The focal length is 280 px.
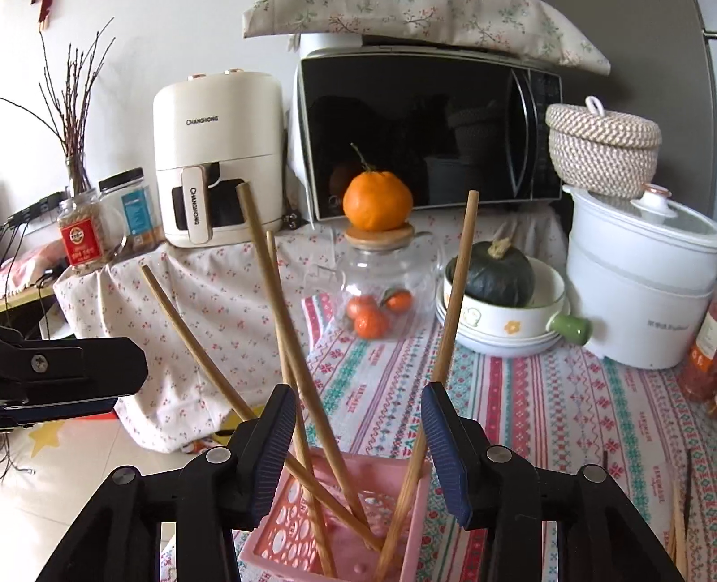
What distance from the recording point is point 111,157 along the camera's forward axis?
0.589 metres

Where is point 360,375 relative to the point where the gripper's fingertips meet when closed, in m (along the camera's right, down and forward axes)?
(0.000, 0.046, 0.224)

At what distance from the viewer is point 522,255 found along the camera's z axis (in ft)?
1.149

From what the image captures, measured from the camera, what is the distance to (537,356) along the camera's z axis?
1.141 feet

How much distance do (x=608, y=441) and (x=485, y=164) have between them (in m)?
0.456

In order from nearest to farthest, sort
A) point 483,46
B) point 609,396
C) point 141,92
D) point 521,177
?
1. point 609,396
2. point 483,46
3. point 521,177
4. point 141,92

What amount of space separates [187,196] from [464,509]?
1.606ft

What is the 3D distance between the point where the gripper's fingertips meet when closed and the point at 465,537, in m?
0.167

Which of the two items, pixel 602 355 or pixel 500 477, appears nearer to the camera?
pixel 500 477

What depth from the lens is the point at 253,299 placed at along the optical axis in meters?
0.549

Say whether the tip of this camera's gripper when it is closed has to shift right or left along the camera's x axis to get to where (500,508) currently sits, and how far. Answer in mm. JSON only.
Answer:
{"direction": "right", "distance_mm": 30}

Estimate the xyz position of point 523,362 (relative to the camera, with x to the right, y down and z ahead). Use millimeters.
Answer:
(192, 73, 343)

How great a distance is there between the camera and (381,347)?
0.394 meters

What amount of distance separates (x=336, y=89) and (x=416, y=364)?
38.0cm

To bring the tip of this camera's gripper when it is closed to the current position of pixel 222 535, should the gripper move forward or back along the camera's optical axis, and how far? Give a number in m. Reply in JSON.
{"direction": "back", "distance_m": 0.081}

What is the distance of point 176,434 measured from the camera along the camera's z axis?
509 mm

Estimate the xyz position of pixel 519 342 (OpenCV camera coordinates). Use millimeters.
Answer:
(174, 45, 320)

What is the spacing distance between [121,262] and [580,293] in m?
0.713

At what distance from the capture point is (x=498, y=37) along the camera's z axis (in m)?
0.352

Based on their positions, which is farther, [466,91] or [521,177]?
[521,177]

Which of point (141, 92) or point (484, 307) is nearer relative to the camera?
point (484, 307)

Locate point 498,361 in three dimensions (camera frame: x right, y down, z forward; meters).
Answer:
(0.163, 0.071, 0.351)

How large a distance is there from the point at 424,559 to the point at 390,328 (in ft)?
0.953

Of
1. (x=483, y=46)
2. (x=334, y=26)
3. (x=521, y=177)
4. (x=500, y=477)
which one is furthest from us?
(x=521, y=177)

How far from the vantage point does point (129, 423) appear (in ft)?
1.811

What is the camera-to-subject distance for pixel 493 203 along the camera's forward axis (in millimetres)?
519

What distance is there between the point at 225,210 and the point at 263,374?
321 millimetres
